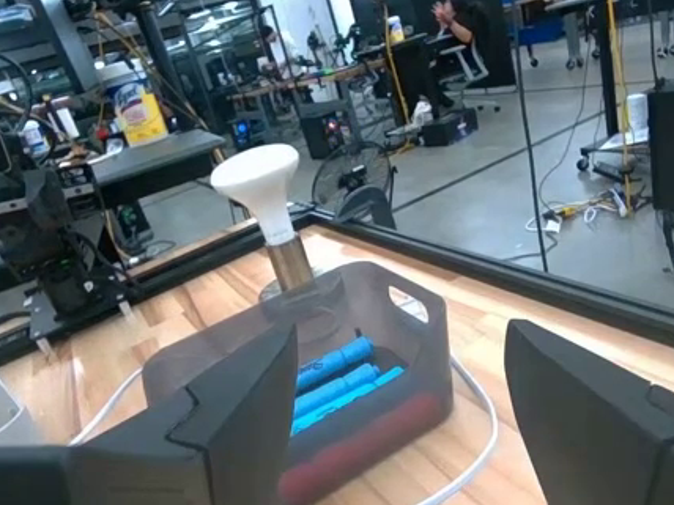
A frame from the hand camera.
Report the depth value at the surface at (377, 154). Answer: 334.8 cm
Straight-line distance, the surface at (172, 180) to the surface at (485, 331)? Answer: 76.6 cm
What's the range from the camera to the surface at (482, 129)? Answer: 452.1 cm
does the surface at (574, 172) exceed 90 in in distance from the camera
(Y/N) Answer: Y
